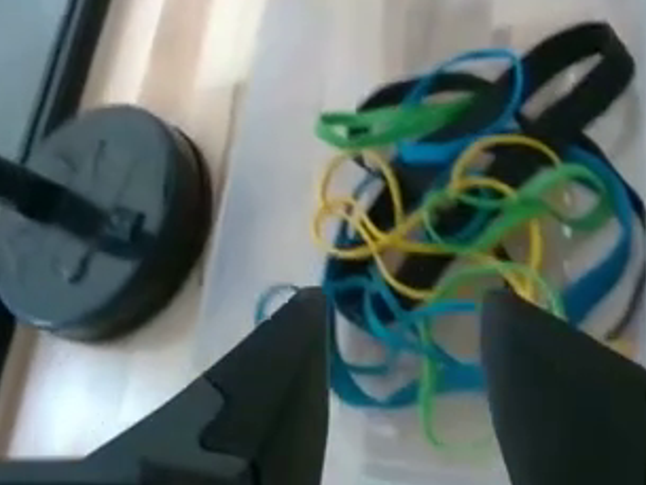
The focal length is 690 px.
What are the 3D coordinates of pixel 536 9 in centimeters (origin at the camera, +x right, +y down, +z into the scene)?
(9.5, -10.4, 29.6)

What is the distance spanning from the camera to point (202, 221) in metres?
0.35

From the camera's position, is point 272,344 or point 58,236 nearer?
point 272,344

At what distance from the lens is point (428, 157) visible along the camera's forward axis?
0.828 feet

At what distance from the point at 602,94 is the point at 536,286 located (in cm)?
7.5

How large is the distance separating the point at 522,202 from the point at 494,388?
0.483ft

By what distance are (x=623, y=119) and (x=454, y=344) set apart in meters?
0.11

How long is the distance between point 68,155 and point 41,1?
2.15 m

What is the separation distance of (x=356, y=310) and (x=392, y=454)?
5.7 cm

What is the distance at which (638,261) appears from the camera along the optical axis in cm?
23.3

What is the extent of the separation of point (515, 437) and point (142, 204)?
0.899 feet

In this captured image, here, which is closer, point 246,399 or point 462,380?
point 246,399

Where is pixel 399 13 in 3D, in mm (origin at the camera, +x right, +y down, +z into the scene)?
(38, -114, 335)

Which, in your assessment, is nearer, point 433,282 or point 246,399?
point 246,399

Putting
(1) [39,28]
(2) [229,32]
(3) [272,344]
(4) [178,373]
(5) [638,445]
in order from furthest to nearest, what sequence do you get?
(1) [39,28] > (2) [229,32] > (4) [178,373] > (3) [272,344] > (5) [638,445]

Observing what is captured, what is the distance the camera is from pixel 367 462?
0.879ft

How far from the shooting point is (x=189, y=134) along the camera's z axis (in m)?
0.38

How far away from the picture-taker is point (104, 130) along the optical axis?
0.37 meters

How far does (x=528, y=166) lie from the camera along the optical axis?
0.804 ft

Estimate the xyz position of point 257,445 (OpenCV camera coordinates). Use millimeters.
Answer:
(-6, 18, 62)

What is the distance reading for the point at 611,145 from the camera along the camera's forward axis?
25.7cm

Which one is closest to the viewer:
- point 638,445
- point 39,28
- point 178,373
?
point 638,445

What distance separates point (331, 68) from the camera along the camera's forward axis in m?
0.34
